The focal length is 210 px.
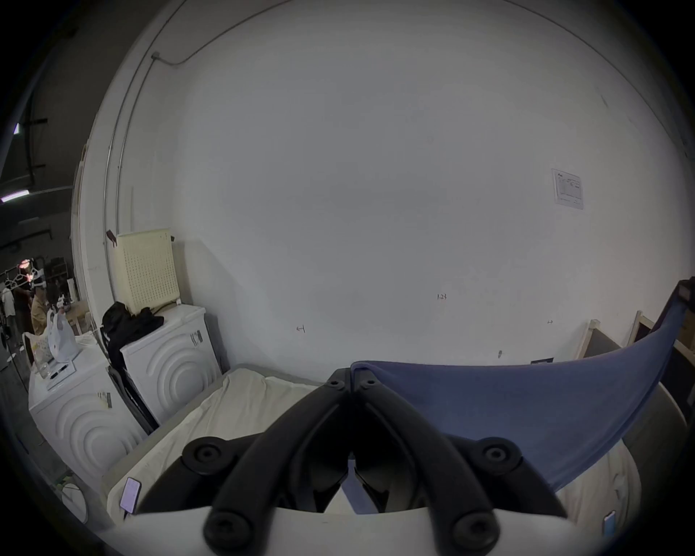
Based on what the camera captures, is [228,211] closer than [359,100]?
No

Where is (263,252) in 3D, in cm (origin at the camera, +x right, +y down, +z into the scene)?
(-40.1, -12.6, 92.6)

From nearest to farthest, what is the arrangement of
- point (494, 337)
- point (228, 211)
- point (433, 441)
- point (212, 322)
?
point (433, 441) < point (494, 337) < point (228, 211) < point (212, 322)

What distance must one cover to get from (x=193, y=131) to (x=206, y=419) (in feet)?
5.341

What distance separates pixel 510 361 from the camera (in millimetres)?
753

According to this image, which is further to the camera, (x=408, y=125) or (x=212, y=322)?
(x=212, y=322)

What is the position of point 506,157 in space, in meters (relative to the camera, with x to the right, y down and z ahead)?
(0.642, -0.491, 0.577)

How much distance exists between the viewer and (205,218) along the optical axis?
38.58 inches

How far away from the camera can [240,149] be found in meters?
0.821

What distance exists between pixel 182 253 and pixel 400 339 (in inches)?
56.67

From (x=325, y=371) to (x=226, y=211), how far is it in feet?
3.240

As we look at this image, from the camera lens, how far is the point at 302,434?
5.3 centimetres

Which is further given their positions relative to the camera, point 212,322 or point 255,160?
point 212,322

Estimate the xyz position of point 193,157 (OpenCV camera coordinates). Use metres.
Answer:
(-0.975, -0.762, 0.908)

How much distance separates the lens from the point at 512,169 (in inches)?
22.95

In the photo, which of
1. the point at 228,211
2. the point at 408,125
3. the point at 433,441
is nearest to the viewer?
the point at 433,441

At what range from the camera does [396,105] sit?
0.624 m

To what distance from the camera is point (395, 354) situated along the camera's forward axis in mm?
880

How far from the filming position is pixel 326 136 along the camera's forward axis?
2.371 feet

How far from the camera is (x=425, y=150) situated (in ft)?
2.154

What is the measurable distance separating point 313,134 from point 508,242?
3.039ft

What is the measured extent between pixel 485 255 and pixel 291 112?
3.416ft

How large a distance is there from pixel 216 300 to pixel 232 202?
0.602 metres
